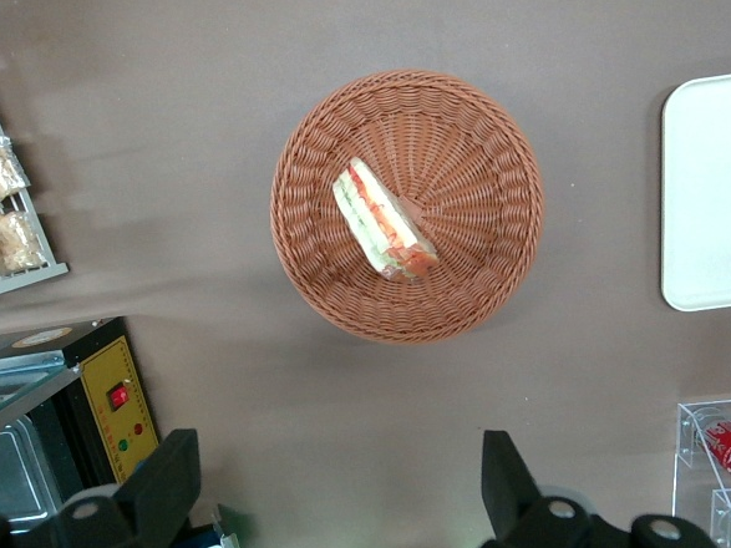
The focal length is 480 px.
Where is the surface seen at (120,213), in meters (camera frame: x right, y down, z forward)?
(-0.297, -0.073, 0.594)

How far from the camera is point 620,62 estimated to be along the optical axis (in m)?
0.520

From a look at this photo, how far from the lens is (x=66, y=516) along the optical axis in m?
0.103

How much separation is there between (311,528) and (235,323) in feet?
1.053

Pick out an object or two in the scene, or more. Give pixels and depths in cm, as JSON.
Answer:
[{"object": "sandwich", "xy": [382, 222], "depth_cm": 47.2}]

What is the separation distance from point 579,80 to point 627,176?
0.122 m

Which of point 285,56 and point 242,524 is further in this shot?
point 242,524

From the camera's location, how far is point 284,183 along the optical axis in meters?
0.521

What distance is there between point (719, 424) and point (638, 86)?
42.5 centimetres

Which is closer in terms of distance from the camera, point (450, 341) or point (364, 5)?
point (364, 5)

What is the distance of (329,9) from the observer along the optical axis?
527mm

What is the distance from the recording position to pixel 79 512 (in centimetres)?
10.4

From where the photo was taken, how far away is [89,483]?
0.529 m

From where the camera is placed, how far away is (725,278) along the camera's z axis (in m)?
0.565

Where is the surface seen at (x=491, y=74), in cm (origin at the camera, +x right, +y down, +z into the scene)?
(13.9, -22.1, 53.2)

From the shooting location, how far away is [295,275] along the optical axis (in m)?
0.543

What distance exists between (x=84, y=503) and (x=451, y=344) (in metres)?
0.529

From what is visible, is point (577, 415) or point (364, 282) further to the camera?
point (577, 415)
